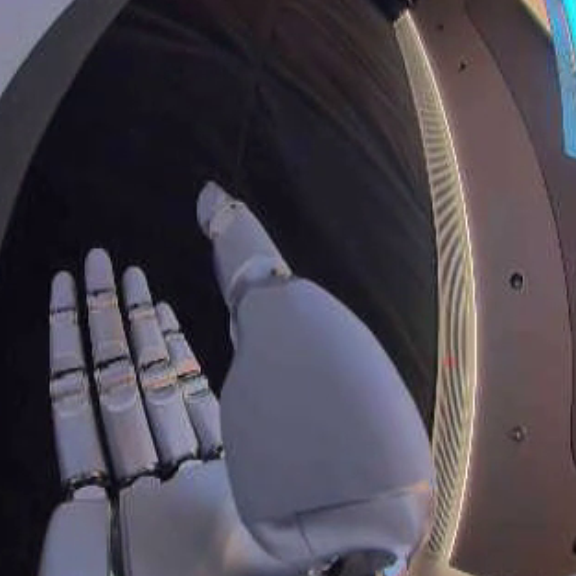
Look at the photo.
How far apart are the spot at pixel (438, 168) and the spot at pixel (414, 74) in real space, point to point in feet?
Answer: 2.9 feet.
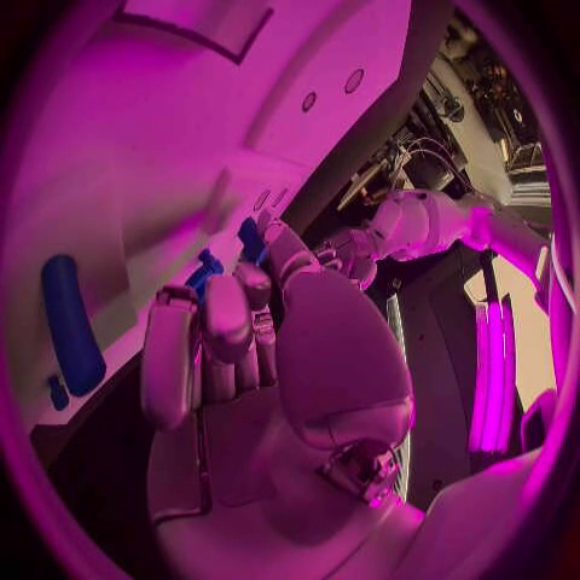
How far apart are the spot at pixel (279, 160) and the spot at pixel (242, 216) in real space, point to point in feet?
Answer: 0.2 feet.
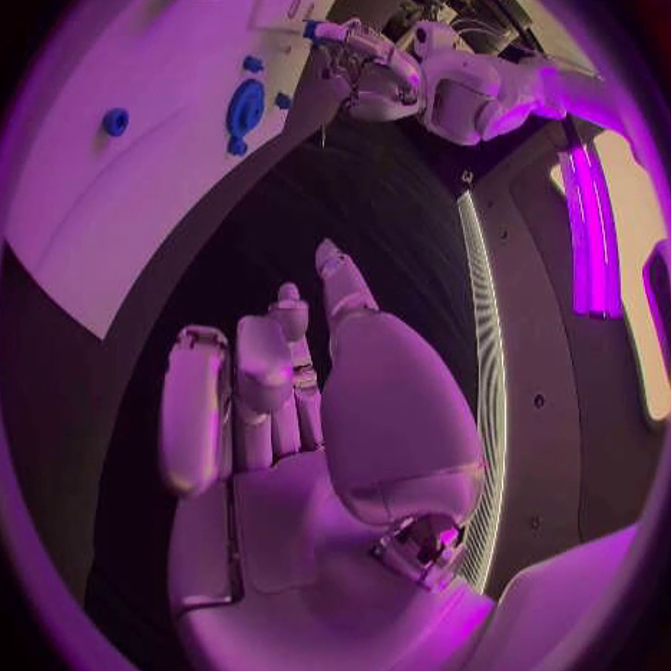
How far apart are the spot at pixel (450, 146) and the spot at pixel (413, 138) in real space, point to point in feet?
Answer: 1.8 feet.
